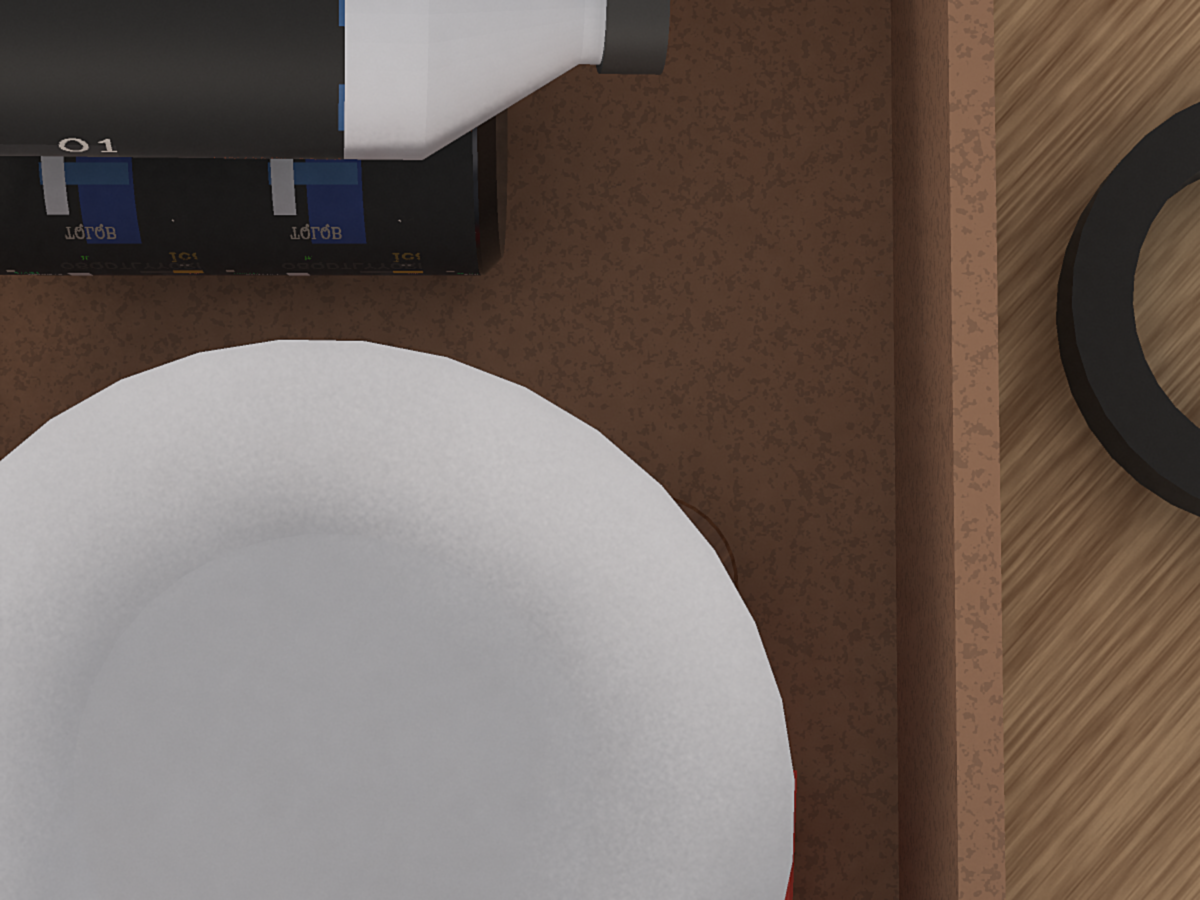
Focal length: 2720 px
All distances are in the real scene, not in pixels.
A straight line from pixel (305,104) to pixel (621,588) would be 12cm long.
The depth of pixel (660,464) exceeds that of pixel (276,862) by 9cm.
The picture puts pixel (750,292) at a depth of 66cm.
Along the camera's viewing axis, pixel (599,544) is 55cm out.
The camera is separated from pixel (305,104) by 55cm.
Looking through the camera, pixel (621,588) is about 55cm away.
